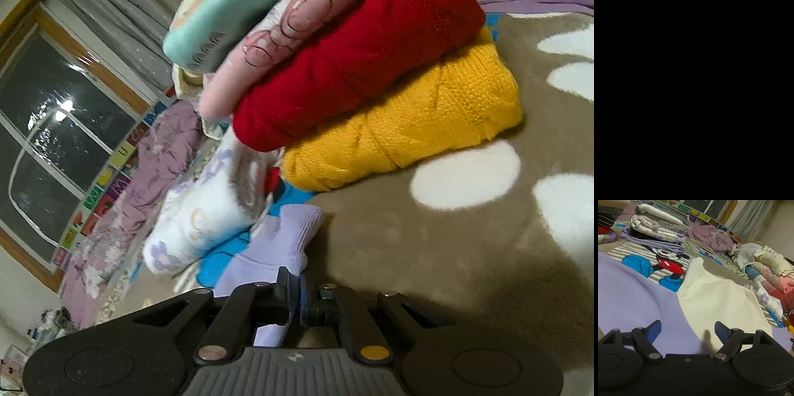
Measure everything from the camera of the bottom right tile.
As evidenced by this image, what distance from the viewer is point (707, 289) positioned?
0.876 ft

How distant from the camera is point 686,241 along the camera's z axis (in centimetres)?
85.5

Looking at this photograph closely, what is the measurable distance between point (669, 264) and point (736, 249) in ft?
4.240

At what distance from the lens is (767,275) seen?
795mm

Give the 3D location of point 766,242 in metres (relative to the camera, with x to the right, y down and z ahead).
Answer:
(1.234, -0.943, 1.493)

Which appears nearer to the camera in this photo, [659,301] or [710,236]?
[659,301]

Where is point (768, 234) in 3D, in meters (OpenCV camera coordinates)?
(1.307, -1.099, 1.437)

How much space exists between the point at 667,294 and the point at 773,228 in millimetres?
2189

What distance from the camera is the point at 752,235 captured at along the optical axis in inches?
61.55

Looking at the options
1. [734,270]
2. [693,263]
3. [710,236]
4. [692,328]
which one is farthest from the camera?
[710,236]

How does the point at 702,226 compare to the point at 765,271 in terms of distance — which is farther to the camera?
the point at 702,226

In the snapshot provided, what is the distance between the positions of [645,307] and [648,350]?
0.316 ft

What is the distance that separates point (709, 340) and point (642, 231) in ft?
1.355

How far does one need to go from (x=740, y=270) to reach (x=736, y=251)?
16.59 inches

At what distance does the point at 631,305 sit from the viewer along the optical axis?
0.137 m

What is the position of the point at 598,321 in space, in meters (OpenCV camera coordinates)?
(-0.114, 0.028, 0.092)

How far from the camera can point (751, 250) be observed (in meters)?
1.003

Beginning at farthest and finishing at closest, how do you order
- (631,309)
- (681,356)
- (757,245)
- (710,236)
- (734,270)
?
(710,236) → (757,245) → (734,270) → (631,309) → (681,356)

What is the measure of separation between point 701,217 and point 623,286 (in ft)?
5.518

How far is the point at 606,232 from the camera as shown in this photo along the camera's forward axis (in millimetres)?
215

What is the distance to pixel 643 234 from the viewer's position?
343 millimetres

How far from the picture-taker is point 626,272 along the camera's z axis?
0.540ft

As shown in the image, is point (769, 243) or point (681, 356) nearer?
point (681, 356)
